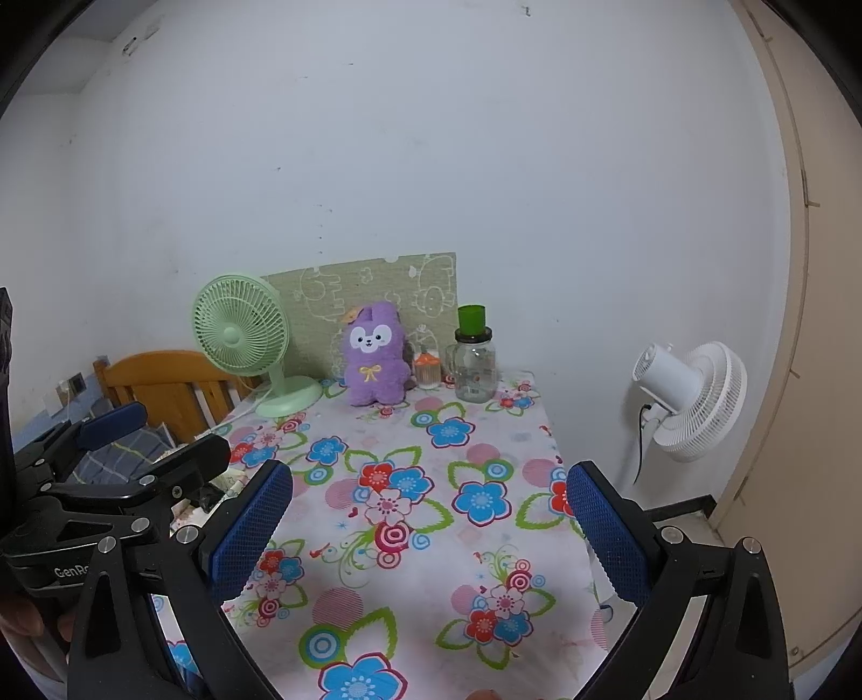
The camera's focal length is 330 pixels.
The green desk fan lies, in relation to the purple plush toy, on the left side of it in the image.
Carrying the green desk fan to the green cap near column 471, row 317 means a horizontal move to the right in the frame.
